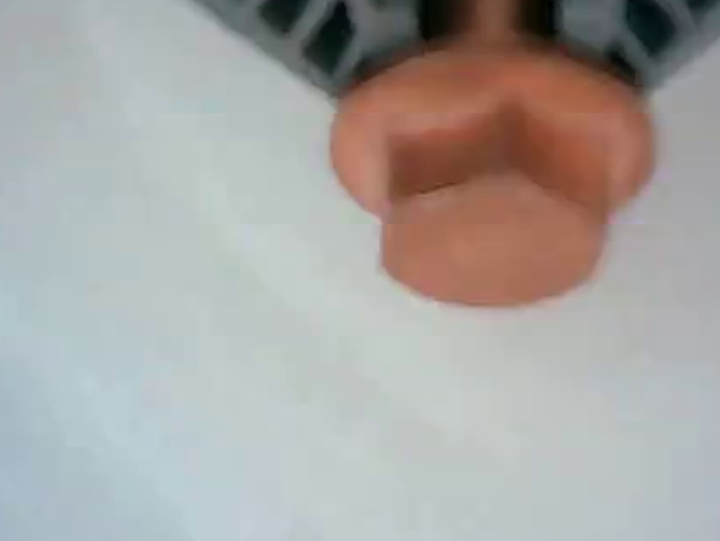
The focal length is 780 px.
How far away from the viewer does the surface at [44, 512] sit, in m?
0.163 metres
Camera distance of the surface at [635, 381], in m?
0.156 metres
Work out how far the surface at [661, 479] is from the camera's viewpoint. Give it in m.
0.164 metres
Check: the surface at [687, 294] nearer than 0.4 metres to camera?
yes
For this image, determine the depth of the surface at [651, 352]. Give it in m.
0.154 metres
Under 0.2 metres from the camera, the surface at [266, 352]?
yes
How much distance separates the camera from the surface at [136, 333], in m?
0.149 metres
